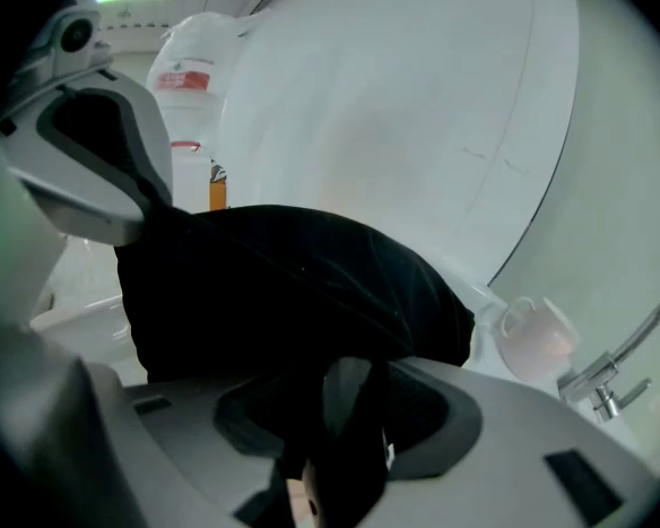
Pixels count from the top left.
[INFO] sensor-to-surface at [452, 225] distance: 25.2 centimeters
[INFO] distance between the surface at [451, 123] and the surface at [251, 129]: 83.4 centimeters
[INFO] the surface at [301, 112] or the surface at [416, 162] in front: the surface at [416, 162]
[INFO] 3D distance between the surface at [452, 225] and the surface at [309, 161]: 45.0 centimeters
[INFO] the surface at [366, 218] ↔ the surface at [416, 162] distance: 16.0 centimeters
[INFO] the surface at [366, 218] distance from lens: 38.1 centimeters
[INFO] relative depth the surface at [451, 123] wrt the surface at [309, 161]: -28.7 centimeters
